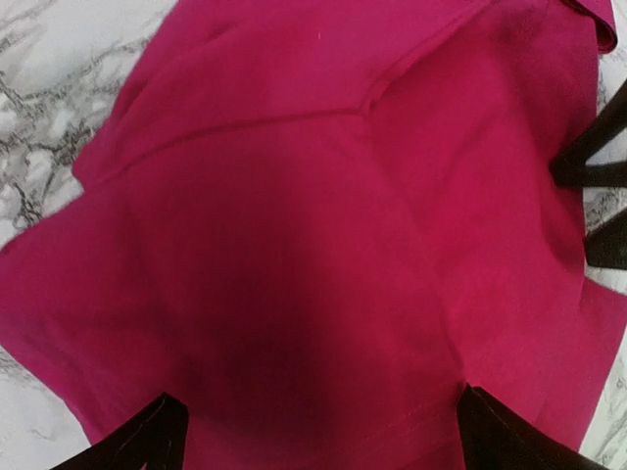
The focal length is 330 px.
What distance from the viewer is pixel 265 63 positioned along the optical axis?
9.1 centimetres

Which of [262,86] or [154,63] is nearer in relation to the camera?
[262,86]

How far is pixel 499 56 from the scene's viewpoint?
132mm

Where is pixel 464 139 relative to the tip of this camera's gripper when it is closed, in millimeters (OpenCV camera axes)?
(55, -93, 23)

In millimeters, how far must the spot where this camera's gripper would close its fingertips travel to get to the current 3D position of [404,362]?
30

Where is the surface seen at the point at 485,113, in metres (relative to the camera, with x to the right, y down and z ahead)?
(0.071, -0.055, 0.123)

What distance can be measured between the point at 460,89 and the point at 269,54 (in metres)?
0.078

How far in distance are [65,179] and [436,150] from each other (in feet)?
0.528

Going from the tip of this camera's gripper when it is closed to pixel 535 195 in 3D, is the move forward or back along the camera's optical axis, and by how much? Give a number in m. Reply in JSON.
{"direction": "forward", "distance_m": 0.037}

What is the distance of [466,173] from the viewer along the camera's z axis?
0.115 metres

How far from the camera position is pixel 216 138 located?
0.087m

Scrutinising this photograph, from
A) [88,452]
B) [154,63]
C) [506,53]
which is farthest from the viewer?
[506,53]

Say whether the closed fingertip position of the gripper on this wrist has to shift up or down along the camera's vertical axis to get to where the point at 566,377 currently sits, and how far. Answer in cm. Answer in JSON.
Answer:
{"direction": "down", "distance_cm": 1.9}

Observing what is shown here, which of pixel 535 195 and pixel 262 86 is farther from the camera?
pixel 535 195

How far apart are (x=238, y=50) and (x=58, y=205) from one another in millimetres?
110

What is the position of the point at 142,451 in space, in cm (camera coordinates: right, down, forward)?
(-4.6, 5.5, 6.6)

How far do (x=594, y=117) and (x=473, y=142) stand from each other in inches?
4.62

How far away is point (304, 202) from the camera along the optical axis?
89 millimetres

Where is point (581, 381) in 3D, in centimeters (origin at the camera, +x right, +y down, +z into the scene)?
(14.7, 7.8, 13.4)

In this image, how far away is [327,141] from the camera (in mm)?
89

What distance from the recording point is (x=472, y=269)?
10.6cm

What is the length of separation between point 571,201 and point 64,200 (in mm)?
255

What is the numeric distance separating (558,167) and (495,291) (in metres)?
0.090

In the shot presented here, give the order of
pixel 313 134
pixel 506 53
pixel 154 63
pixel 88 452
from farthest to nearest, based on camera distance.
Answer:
pixel 506 53 → pixel 154 63 → pixel 313 134 → pixel 88 452

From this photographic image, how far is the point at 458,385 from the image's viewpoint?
10.0 cm

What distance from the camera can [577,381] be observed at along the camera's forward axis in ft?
0.437

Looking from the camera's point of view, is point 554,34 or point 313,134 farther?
point 554,34
